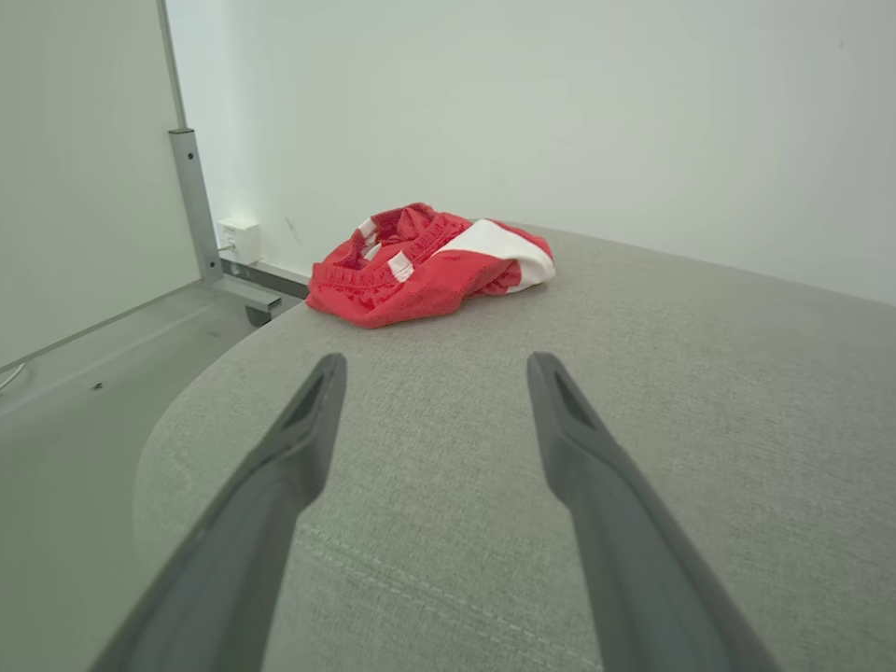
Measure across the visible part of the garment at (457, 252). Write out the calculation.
Real size ~ 19.7 cm
Opposite edges: (310, 281), (540, 237)
Size in pixels = sqrt((540 - 310)**2 + (281 - 237)**2) = 234 px
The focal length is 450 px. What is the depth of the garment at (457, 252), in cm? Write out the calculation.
Distance = focal length * real size / size in pixels = 450 * 19.7 / 234 = 37.9 cm
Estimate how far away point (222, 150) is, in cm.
96.3
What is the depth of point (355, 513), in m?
0.240
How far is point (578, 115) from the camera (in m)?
0.659
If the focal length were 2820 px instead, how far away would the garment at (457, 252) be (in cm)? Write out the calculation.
Distance = focal length * real size / size in pixels = 2820 * 19.7 / 234 = 237.4 cm
